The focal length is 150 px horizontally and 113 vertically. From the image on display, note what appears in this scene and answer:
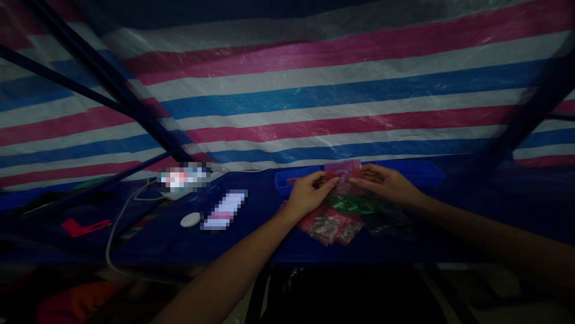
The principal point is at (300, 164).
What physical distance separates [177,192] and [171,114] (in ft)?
1.14

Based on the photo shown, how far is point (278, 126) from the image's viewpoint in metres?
0.51

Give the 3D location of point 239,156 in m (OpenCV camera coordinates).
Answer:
(-0.262, -0.046, 0.632)

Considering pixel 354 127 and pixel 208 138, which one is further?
pixel 208 138

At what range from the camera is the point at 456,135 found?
1.683 ft

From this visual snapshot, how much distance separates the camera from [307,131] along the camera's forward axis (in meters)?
0.53

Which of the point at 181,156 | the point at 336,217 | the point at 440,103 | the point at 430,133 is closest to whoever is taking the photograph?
the point at 336,217

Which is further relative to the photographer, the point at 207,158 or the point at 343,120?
the point at 207,158

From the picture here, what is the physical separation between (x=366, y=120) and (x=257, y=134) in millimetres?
385

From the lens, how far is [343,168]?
32.6 cm

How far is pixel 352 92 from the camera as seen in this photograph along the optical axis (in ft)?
1.50

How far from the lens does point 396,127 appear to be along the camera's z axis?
52.3 centimetres

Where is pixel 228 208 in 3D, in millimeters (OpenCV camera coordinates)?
(-210, 174, 429)

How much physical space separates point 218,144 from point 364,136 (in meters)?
0.58

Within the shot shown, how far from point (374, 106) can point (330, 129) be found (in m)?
0.17

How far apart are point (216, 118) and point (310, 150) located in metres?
0.36

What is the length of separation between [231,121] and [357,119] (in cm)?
43.0

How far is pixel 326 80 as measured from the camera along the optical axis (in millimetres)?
440

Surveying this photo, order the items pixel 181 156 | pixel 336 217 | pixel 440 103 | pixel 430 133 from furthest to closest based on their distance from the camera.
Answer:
pixel 181 156 → pixel 430 133 → pixel 440 103 → pixel 336 217

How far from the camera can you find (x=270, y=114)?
1.601ft

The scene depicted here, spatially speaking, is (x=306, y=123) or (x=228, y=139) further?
(x=228, y=139)

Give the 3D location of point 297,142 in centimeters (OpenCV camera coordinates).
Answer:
(-0.8, -10.6, 55.0)

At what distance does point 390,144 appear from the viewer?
56.8 centimetres
